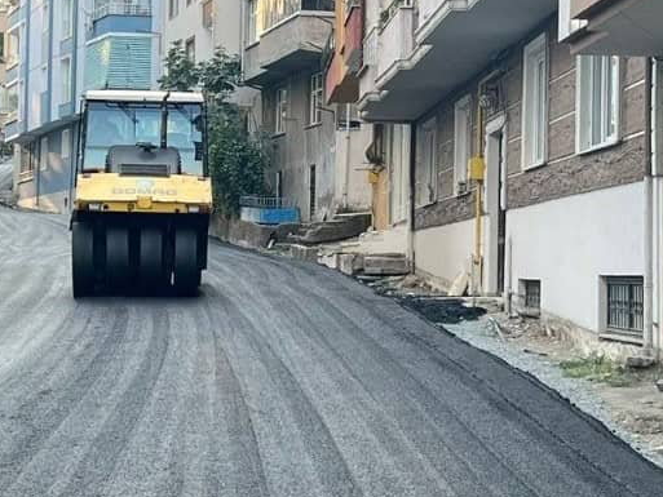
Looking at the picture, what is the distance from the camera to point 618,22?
45.0ft

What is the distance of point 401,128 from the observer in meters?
34.5

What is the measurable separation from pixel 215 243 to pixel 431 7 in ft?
73.2

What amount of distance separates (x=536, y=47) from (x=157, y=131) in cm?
688

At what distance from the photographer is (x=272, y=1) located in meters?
44.2

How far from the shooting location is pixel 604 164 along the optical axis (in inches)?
686

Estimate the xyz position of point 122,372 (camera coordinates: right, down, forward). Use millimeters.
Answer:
(-2026, 1201, 15372)

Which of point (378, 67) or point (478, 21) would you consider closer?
point (478, 21)

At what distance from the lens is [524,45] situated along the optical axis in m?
22.3

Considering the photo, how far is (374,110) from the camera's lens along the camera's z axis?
99.9 ft

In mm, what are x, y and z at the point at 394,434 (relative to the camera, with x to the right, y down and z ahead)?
(462, 1365, 11772)

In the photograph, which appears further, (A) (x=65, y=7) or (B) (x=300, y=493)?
(A) (x=65, y=7)

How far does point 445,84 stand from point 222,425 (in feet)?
51.7

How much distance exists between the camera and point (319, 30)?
4143cm

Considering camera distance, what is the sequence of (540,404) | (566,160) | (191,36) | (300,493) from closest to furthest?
1. (300,493)
2. (540,404)
3. (566,160)
4. (191,36)

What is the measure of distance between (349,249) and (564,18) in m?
19.1

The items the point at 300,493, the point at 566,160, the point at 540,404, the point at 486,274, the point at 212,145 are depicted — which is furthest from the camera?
the point at 212,145

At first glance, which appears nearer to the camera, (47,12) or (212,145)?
(212,145)

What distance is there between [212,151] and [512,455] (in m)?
37.2

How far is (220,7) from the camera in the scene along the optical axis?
5287cm

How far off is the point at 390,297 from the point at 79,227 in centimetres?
484

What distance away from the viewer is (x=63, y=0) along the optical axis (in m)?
71.1

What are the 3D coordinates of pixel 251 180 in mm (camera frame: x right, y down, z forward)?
(-2385, -2033, 47551)
